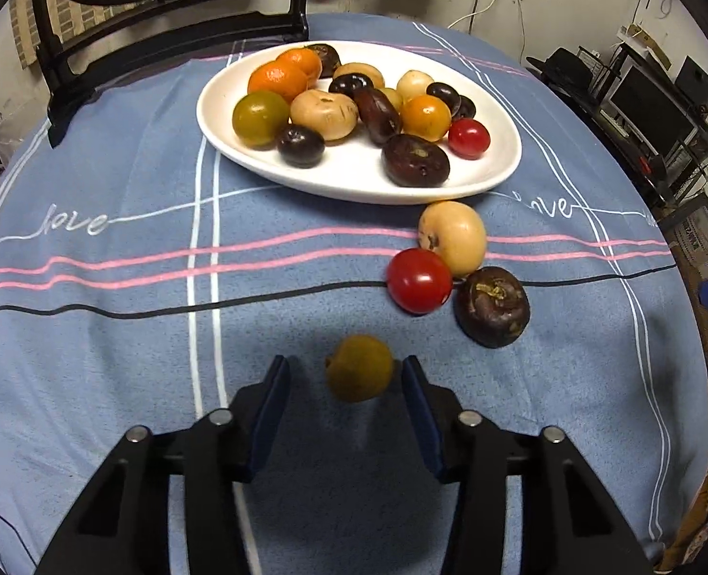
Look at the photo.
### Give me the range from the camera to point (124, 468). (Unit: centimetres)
4.8 centimetres

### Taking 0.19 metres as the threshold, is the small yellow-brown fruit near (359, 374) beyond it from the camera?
no

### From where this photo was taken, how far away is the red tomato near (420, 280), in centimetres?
13.0 centimetres

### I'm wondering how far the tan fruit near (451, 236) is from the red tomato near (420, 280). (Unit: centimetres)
2.8 centimetres

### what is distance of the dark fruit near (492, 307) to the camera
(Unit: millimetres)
132 millimetres

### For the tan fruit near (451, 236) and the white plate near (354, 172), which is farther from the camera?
the white plate

